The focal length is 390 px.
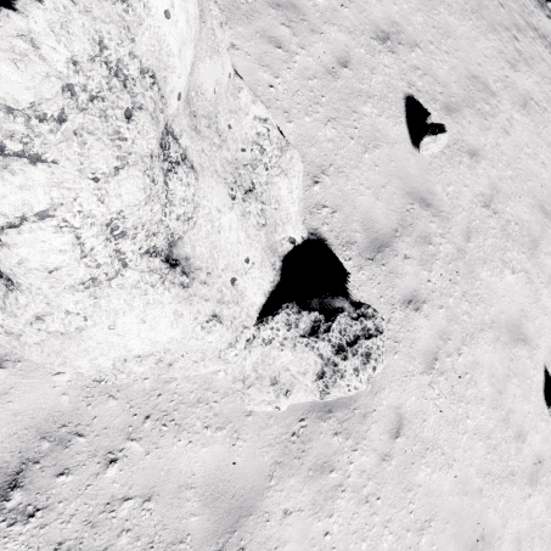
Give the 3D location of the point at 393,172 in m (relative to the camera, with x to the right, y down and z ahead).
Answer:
(2.13, -1.83, 6.90)

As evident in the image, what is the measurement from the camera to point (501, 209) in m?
8.83

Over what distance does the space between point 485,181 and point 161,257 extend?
26.6ft

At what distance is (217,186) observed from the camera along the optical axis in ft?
12.8

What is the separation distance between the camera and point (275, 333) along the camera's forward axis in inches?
172

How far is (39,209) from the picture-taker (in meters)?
2.40

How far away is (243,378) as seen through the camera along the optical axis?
4.49 meters

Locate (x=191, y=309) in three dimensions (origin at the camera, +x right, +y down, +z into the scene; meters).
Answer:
(-0.74, 0.32, 3.57)

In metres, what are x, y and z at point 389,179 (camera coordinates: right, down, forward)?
(2.04, -1.68, 6.80)

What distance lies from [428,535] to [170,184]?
611 centimetres

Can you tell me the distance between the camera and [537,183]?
10.2 metres

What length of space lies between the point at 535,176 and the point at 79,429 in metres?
11.8

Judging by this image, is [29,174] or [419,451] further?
[419,451]

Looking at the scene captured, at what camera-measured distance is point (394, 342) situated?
605 cm

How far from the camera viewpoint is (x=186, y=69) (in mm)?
3151

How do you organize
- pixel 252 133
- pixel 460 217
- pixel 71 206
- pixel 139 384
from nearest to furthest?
1. pixel 71 206
2. pixel 139 384
3. pixel 252 133
4. pixel 460 217

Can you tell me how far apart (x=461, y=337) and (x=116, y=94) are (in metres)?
6.75

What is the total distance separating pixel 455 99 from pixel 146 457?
29.8ft

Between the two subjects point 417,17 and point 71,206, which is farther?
point 417,17

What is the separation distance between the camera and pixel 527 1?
1327 cm

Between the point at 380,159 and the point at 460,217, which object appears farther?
the point at 460,217

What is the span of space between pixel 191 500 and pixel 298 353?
1.87m

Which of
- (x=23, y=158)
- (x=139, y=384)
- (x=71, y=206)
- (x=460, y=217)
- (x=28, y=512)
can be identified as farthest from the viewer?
(x=460, y=217)
